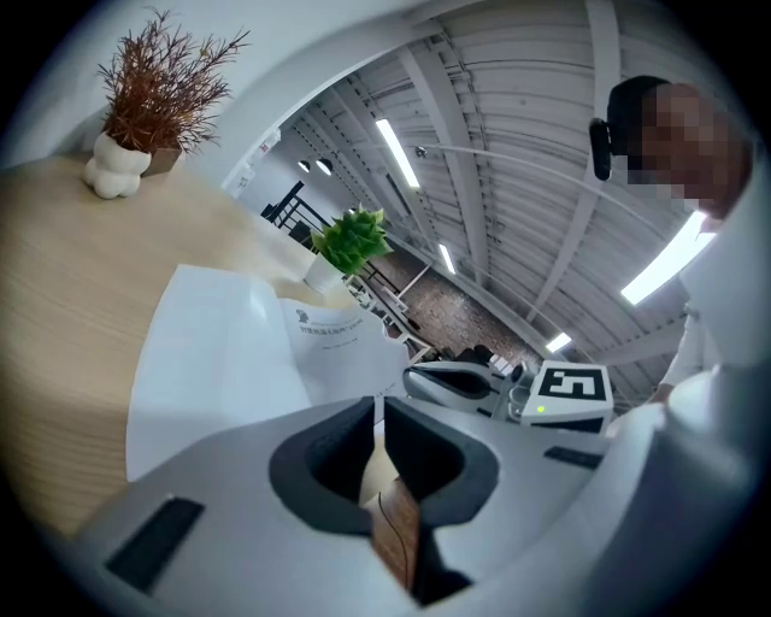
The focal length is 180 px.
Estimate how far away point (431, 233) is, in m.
4.391
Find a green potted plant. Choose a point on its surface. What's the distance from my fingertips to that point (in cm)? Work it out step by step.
Where the fingertips would meet: at (394, 391), depth ≈ 11.0 cm
Green potted plant: at (354, 239), depth ≈ 47.4 cm
Forward = object depth − fingertip depth = 47.4 − 11.0 = 36.4 cm
Right of the fingertips ≈ -8.2 cm
Down from the fingertips ≈ -23.9 cm
Distance = √(forward² + right² + down²) = √(36.4² + (-8.2)² + (-23.9)²) = 44.3 cm
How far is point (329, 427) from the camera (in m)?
0.067
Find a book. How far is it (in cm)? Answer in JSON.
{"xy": [229, 357], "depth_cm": 14.2}
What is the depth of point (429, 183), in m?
3.023
